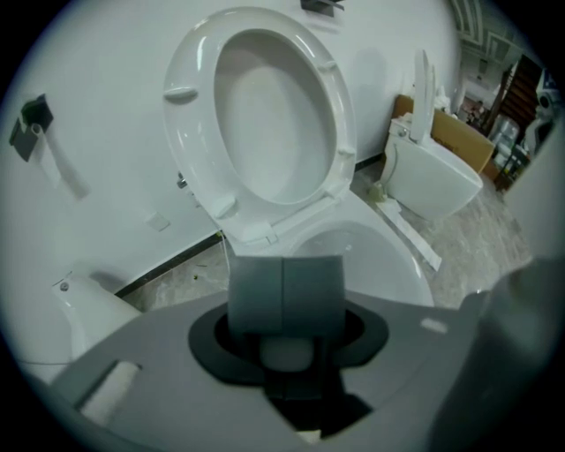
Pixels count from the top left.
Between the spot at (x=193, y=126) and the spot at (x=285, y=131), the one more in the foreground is the spot at (x=193, y=126).
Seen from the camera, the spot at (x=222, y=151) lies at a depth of 159 mm.
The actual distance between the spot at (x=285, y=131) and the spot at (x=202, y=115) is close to 159 mm.
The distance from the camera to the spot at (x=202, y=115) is 127 mm.
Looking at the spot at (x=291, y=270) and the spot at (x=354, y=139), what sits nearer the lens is the spot at (x=291, y=270).
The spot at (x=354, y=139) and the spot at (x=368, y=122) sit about 771 mm from each other.
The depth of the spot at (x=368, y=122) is 683 mm.
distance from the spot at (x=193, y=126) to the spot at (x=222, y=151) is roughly 51 mm
